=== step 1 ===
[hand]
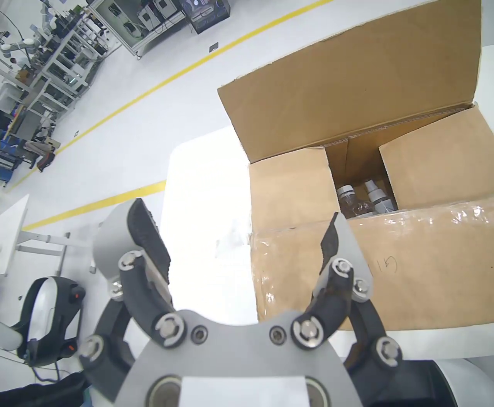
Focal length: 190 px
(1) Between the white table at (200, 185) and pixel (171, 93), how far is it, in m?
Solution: 1.97 metres.
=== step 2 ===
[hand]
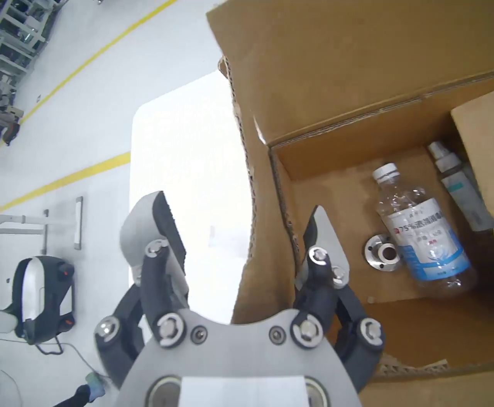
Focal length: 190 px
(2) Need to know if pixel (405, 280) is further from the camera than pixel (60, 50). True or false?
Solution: False.
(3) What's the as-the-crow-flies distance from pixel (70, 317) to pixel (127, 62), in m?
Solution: 2.32 metres.
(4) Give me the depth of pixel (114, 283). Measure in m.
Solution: 1.34 metres.
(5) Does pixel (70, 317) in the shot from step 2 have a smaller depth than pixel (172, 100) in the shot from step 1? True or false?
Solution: True.
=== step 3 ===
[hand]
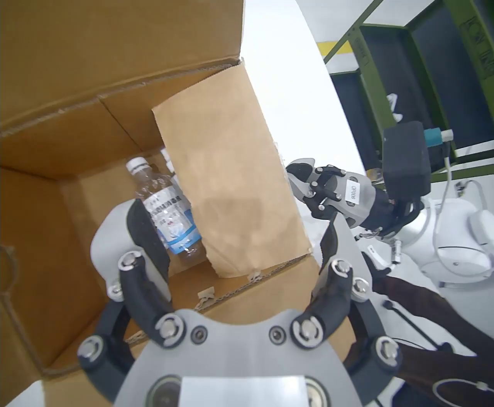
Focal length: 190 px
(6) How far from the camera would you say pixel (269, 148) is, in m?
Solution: 0.20 metres.
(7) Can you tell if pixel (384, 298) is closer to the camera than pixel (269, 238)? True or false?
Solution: False.
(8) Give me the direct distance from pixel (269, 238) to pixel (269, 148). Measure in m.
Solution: 0.10 metres.
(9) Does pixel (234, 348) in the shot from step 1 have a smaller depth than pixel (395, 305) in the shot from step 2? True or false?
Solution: True.
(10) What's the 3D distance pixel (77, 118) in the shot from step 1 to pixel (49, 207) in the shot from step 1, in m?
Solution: 1.76 metres.
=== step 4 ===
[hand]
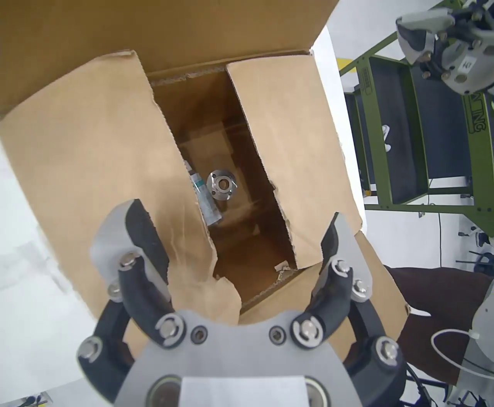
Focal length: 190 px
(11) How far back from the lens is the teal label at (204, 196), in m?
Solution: 0.32 metres.
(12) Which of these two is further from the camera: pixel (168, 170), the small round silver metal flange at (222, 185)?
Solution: The small round silver metal flange at (222, 185).
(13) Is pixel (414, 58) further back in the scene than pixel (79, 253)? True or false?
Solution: True.
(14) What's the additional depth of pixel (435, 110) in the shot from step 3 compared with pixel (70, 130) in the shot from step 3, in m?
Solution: 0.57 metres.
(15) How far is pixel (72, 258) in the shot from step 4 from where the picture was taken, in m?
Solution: 0.13 metres.
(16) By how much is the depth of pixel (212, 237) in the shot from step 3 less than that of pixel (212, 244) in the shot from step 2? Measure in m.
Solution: 0.18 metres.
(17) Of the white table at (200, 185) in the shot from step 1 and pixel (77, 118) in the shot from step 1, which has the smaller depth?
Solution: The white table at (200, 185) in the shot from step 1.
